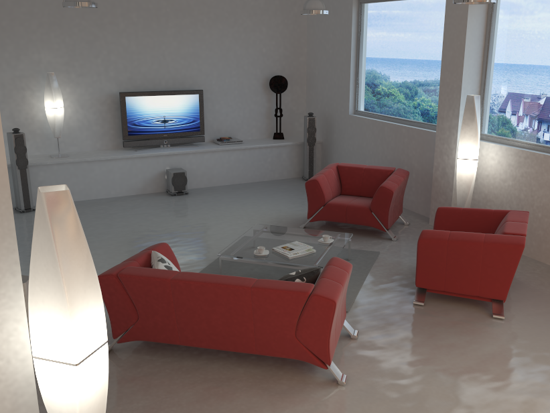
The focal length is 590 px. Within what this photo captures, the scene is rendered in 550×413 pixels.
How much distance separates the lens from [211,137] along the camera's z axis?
10.5 metres

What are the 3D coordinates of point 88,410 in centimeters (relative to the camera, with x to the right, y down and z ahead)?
(-83, 90, 264)

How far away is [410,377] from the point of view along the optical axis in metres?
4.31

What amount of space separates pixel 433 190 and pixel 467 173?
0.91 metres

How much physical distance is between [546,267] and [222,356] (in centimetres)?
387

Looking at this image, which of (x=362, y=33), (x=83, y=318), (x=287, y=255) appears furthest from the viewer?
(x=362, y=33)

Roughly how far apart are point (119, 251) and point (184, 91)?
3751mm

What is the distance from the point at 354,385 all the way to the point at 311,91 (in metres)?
7.46

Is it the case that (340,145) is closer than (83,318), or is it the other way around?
(83,318)

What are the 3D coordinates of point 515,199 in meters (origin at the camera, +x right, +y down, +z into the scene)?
(2.79, -0.08, 6.81)

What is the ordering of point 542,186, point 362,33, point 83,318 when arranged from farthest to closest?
point 362,33 > point 542,186 > point 83,318

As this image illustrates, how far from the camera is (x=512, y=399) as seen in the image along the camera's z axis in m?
4.03

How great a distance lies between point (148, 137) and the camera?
31.9ft

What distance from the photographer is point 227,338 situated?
4330mm

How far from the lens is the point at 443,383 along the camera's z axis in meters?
4.22

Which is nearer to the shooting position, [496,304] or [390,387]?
[390,387]

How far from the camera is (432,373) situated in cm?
437

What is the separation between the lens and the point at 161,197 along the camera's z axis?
30.7ft

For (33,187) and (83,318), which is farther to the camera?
(33,187)

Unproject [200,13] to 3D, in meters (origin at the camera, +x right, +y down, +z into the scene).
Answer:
(-1.22, -3.17, 9.86)

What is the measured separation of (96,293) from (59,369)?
0.35m

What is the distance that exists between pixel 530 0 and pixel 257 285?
4694mm

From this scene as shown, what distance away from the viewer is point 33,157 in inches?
358
